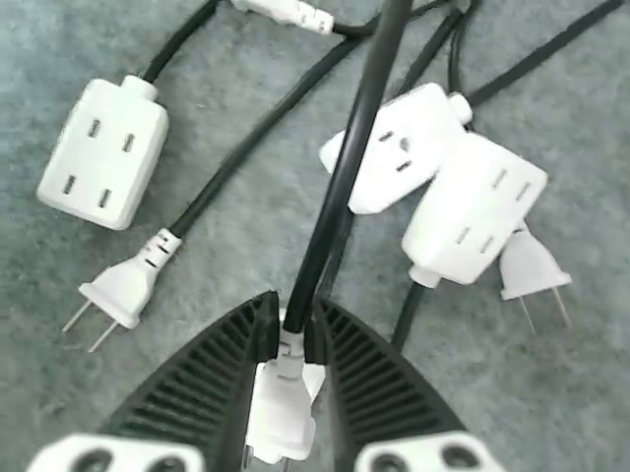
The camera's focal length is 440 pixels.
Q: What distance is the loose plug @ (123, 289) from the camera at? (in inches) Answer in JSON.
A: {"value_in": 6.6}
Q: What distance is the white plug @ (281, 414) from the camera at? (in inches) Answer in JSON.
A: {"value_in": 5.1}
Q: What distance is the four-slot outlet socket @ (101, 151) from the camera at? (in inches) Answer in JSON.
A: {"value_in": 6.3}
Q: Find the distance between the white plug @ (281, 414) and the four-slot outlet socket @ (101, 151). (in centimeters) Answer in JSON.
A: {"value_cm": 11.0}
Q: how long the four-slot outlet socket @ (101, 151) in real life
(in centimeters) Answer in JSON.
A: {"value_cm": 5.6}
